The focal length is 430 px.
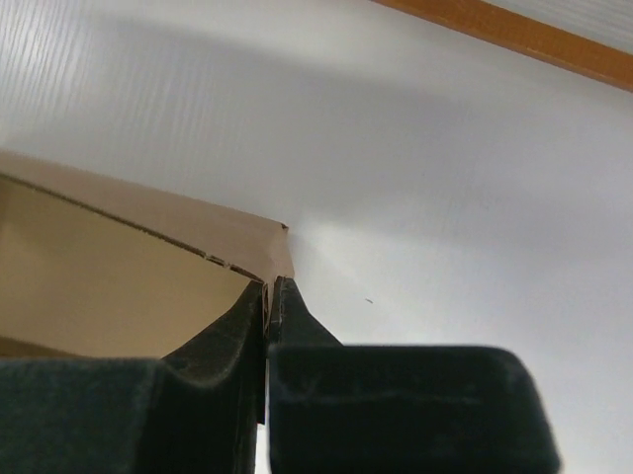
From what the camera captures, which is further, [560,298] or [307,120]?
[560,298]

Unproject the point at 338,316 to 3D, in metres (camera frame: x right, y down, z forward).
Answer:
(0.015, 0.056, 0.304)

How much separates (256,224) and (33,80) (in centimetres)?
17.3

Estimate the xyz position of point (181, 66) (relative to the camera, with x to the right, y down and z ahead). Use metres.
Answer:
(-0.090, -0.113, 0.279)

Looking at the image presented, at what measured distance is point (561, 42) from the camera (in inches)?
11.78

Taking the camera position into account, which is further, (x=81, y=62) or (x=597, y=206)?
(x=597, y=206)

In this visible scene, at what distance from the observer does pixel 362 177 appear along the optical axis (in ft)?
0.99

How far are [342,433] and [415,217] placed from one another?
0.939 feet

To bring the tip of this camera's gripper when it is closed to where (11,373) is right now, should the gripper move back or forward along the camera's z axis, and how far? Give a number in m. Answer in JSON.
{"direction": "back", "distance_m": 0.116}

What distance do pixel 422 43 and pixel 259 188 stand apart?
0.497 ft

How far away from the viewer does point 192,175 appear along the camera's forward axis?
284 millimetres

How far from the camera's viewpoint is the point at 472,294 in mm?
318

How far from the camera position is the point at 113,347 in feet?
0.92

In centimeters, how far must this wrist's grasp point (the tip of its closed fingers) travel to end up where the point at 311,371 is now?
11.6

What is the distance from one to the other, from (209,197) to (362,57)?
0.467 ft

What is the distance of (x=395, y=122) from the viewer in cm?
30.1

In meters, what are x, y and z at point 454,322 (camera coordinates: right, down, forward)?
(0.099, 0.062, 0.317)

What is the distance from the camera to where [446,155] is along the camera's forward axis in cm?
30.8

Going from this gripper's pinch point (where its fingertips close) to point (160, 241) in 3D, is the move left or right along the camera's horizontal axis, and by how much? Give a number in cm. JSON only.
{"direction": "left", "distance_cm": 9.0}

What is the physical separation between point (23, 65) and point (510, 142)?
0.34 m

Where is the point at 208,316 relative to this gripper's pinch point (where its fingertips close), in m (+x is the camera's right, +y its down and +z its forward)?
(-0.059, 0.036, 0.140)

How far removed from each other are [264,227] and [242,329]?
193 mm

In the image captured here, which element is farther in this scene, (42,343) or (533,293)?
(533,293)

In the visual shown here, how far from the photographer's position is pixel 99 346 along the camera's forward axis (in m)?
0.28

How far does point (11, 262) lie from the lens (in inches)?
10.61
